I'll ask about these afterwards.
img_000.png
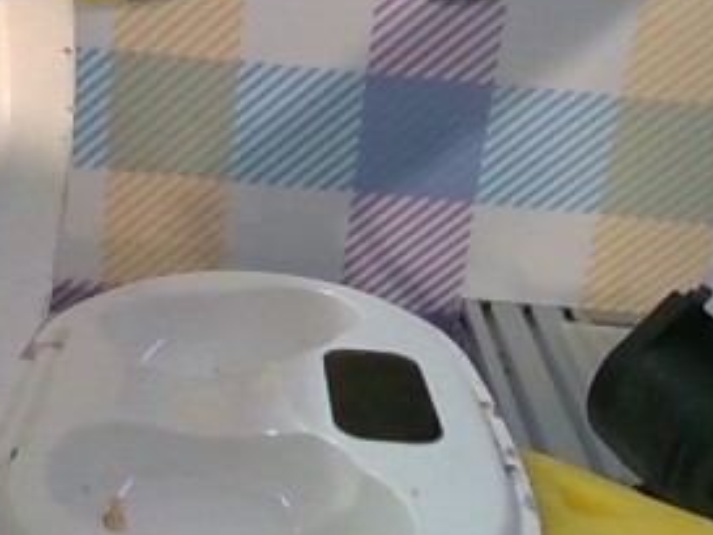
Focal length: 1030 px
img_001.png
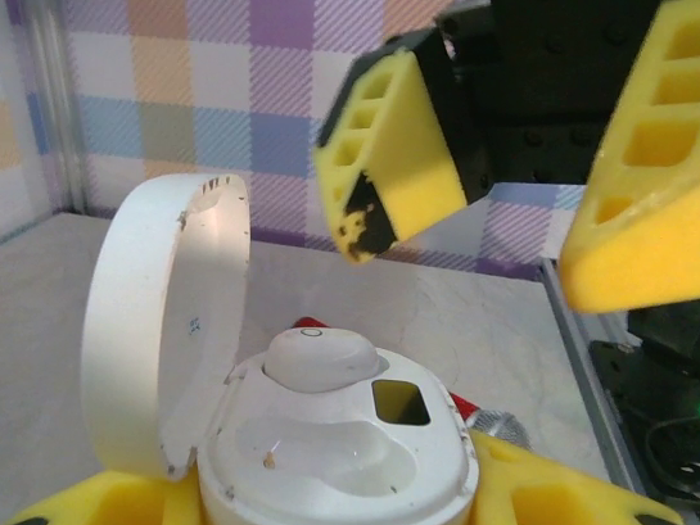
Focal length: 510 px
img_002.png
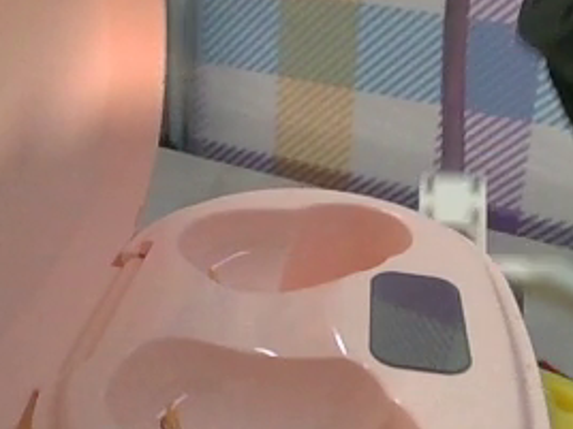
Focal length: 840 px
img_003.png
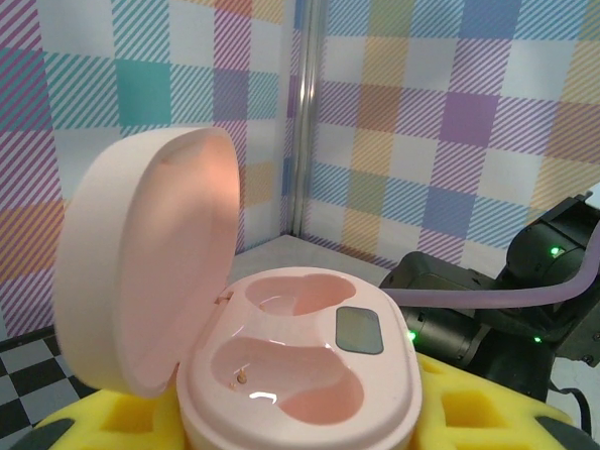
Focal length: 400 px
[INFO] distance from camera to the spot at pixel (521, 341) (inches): 10
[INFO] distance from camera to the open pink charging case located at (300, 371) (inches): 3
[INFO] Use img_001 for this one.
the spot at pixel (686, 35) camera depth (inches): 4
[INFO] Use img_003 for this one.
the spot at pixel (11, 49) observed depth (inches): 17
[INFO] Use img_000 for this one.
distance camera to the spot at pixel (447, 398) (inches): 3
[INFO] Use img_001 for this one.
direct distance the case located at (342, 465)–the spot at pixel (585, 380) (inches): 19
